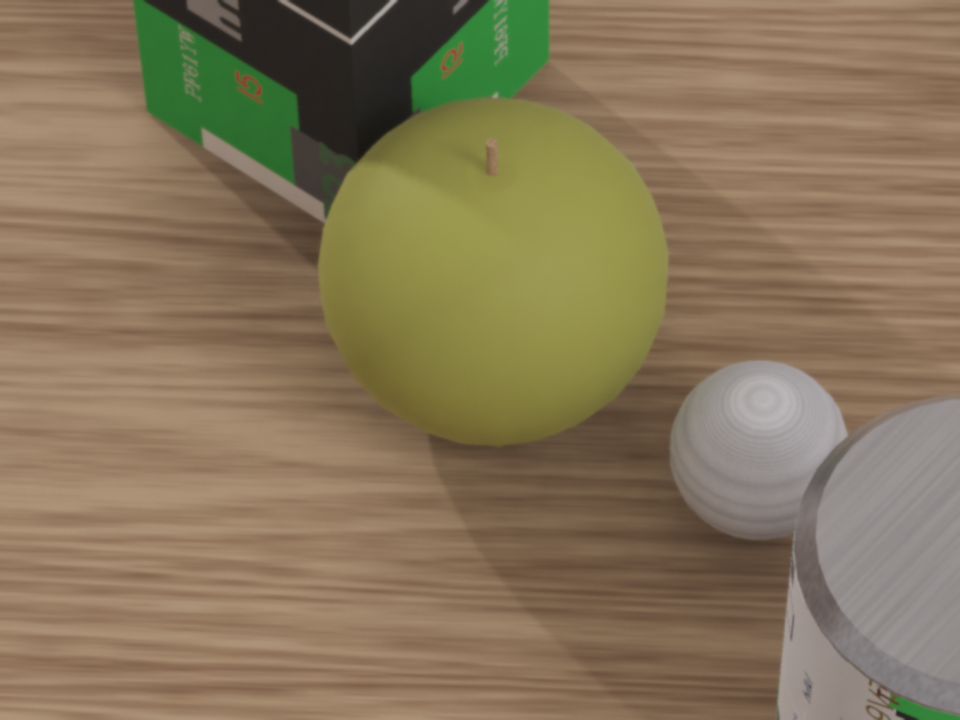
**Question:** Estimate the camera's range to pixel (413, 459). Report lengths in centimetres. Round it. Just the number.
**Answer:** 91

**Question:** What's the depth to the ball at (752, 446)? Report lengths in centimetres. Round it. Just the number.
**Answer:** 86

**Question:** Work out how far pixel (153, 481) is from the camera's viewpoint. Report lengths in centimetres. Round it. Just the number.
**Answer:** 90

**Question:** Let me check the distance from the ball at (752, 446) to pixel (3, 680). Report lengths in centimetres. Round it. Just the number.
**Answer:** 17

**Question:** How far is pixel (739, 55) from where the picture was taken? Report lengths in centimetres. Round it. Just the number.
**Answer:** 97

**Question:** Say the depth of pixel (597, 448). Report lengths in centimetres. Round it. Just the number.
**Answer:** 91

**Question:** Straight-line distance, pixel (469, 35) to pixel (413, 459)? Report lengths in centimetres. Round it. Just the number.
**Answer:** 10

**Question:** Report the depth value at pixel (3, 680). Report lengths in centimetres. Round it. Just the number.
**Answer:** 87

